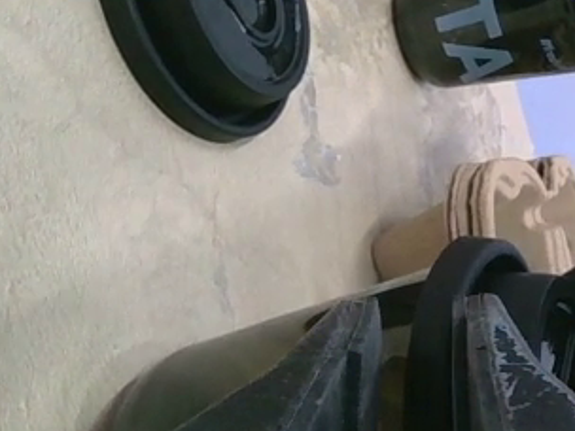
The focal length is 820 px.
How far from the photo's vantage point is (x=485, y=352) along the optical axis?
0.366ft

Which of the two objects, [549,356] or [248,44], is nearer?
[549,356]

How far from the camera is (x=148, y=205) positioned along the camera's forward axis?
0.757 feet

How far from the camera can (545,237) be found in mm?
373

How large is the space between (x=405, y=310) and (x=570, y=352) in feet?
0.145

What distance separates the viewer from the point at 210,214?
0.253 meters

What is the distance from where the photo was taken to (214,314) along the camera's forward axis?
0.246 m

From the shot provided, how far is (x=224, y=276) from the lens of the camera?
9.99 inches

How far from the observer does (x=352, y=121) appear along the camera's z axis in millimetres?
350

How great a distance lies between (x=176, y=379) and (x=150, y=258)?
38 mm

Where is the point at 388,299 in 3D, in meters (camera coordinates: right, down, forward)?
(0.021, 0.017, 0.169)

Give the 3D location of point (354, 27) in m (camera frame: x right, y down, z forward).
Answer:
(0.031, -0.085, 0.367)

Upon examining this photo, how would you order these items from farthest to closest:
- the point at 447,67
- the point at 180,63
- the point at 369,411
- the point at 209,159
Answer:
1. the point at 447,67
2. the point at 209,159
3. the point at 180,63
4. the point at 369,411

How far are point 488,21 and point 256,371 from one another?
0.250 metres

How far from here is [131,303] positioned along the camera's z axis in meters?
0.219

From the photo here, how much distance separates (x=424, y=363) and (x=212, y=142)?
0.433ft

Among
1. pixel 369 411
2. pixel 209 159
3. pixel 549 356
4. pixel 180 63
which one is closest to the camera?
pixel 369 411

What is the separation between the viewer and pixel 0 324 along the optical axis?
185 millimetres

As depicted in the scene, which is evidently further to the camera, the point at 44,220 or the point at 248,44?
the point at 248,44

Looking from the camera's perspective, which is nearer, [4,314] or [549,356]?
[549,356]

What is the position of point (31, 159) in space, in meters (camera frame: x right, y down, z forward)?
(-0.056, -0.013, 0.199)

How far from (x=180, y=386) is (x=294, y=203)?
109mm

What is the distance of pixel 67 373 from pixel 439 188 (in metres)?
0.267
